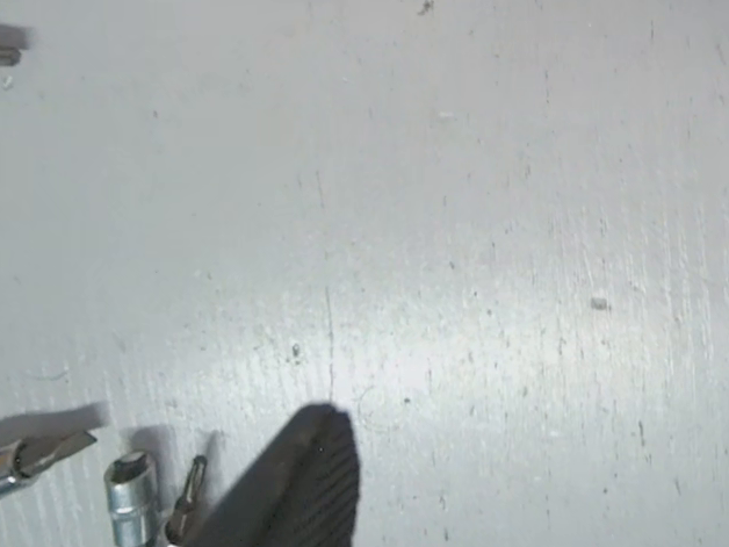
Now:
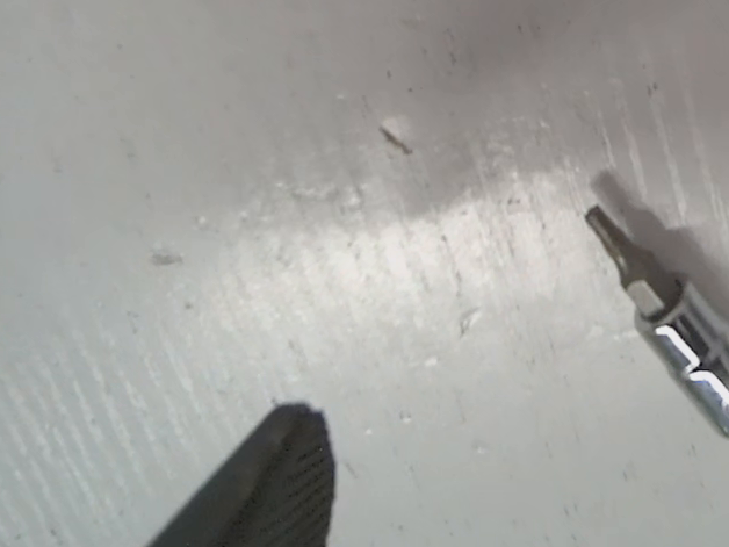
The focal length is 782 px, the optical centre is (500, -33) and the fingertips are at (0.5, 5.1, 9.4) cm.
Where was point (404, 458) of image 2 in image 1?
[718, 484]
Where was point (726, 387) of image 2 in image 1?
out of view
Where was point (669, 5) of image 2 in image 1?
out of view
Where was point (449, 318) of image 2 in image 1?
out of view
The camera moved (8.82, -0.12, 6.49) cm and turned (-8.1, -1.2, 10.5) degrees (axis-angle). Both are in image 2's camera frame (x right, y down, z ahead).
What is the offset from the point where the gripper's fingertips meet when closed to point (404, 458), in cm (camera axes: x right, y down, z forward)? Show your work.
In image 1: (718, 484)
Lens distortion: small
With the camera's turn undone = (718, 484) rotated by (8.1, 1.2, -10.5) degrees = (794, 296)
Disparity in x = 794 - 404 = 390 px
Pixels from centre = 794 - 500 = 294 px
Depth = (focal length × move right - pixels from centre × move ahead) / disparity = (782 × 8.82 - 294 × 6.49) / 390 = (6897.24 - 1908.06) / 390 = 4989.18 / 390 = 12.8 cm
Right of the camera ≈ -1.6 cm
Down from the camera ≈ 7.5 cm
Offset = (right, down, depth) - fingertips = (-1.6, 7.5, 12.8) - (0.5, 5.1, 9.4) = (-2.1, 2.4, 3.4) cm
Is that point where the fingertips would close? no
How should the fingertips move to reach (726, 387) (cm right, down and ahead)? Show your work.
In image 1: out of view, so can't triangulate
Depth by eye ≈ 11.5 cm
Right of the camera ≈ 3.3 cm
Down from the camera ≈ 5.8 cm
Offset = (right, down, depth) - fingertips = (3.3, 5.8, 11.5) - (0.5, 5.1, 9.4) = (2.8, 0.7, 2.1) cm
Is that point where the fingertips would close? no
